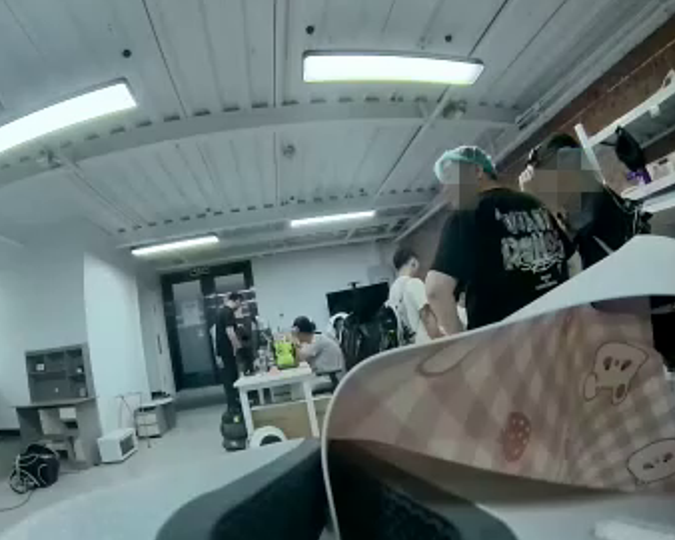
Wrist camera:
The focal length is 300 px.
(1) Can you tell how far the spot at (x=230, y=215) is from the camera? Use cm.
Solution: 399.6cm
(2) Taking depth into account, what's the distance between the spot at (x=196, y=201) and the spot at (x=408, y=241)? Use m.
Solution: 3.271m
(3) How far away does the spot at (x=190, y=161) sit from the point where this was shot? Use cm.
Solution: 266.9cm
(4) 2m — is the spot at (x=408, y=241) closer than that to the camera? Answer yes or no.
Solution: no
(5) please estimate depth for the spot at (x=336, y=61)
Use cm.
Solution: 154.7cm
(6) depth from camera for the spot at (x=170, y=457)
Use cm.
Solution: 227.7cm
